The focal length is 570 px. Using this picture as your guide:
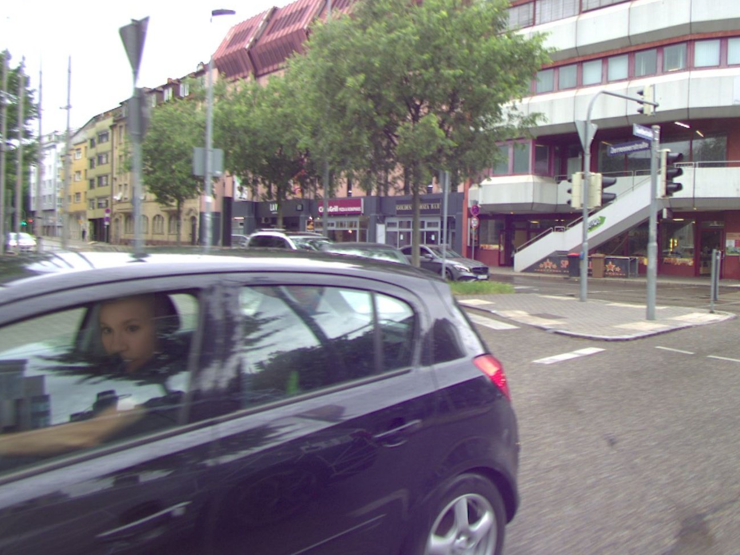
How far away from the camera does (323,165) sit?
1964 centimetres

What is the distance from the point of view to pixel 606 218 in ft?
83.3

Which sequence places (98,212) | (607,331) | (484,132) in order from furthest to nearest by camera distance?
(98,212)
(484,132)
(607,331)

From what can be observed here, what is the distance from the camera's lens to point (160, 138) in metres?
26.9

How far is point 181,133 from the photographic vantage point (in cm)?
2281

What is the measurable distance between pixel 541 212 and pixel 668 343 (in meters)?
23.9

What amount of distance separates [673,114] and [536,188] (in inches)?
274

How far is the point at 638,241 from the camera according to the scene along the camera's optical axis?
27573 millimetres

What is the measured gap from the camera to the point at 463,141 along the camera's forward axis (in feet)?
51.6

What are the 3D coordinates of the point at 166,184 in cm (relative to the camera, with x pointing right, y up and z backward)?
(-976, 436, -2815)

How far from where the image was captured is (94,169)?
74.1m

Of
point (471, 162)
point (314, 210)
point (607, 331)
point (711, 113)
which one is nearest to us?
point (607, 331)

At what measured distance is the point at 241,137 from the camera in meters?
19.6

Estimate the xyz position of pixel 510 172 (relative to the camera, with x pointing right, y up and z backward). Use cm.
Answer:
(742, 531, -2921)

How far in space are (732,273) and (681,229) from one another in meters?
9.36

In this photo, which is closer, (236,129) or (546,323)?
(546,323)

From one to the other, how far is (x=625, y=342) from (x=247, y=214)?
43.4 m

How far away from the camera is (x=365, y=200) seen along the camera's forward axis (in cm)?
3943

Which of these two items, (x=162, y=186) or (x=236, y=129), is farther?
(x=162, y=186)

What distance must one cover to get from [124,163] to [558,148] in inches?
929

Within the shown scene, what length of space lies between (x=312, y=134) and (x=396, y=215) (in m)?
18.1

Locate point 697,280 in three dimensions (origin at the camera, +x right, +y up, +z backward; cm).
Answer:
(1356, -12, -2259)

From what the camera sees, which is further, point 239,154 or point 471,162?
point 239,154
